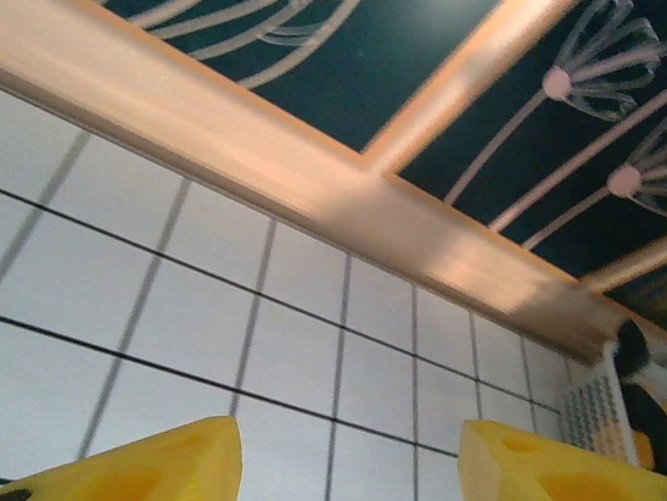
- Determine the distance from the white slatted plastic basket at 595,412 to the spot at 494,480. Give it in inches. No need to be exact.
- 24 in
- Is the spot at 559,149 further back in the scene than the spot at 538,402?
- no
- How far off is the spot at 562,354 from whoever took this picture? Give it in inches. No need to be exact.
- 28 in
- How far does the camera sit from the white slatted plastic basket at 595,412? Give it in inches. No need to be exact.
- 23 in
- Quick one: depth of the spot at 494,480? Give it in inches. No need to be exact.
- 3 in
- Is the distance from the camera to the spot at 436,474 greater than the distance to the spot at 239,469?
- yes
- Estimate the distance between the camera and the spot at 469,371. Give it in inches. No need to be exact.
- 23 in
